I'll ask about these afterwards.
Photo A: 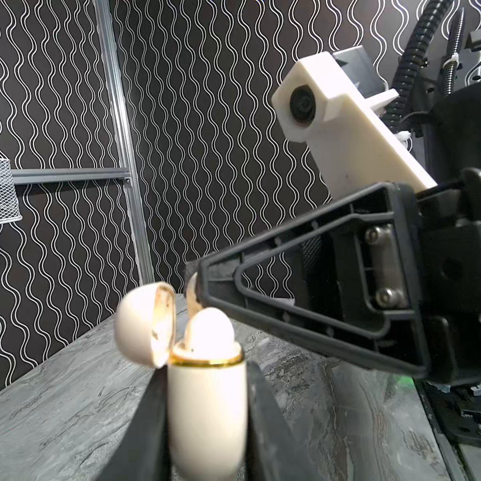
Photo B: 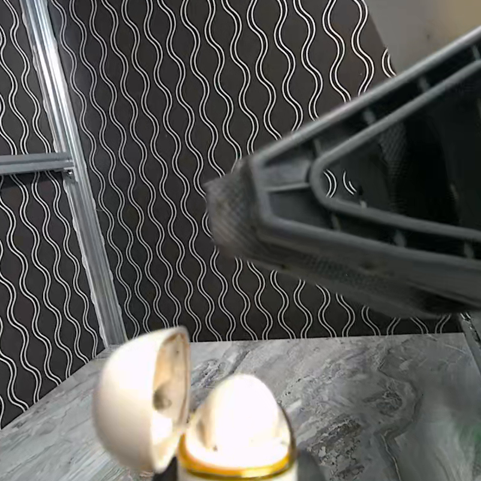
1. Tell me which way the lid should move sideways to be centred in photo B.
right
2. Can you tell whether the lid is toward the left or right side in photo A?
left
